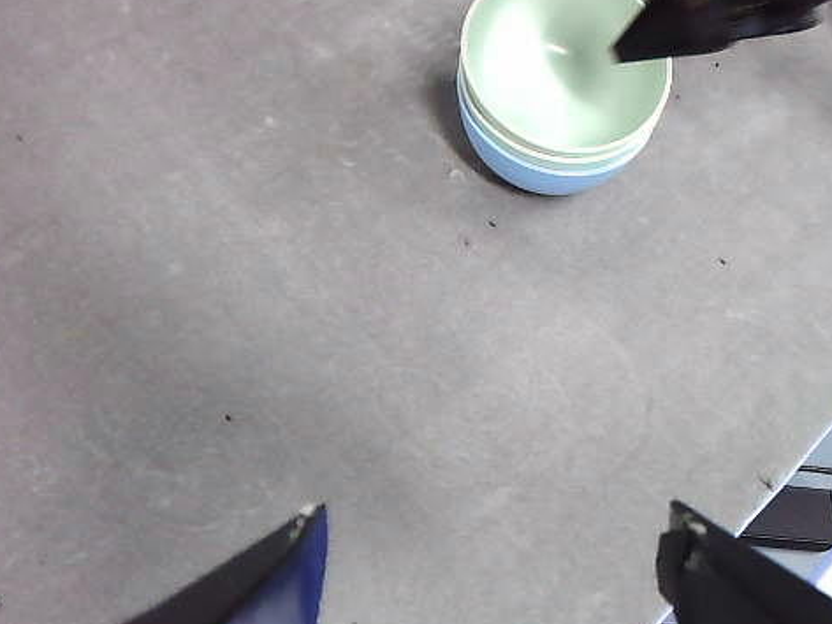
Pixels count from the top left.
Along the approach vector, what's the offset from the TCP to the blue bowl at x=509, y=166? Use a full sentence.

Along the gripper's pointing direction, the blue bowl at x=509, y=166 lies ahead of the fingertips by 0.431 metres.

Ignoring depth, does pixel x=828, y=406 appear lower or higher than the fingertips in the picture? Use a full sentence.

In the picture, pixel x=828, y=406 appears higher than the fingertips.

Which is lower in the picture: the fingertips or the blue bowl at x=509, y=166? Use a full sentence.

In the picture, the fingertips appear lower than the blue bowl at x=509, y=166.

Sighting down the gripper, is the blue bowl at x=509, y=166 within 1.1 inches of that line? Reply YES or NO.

YES

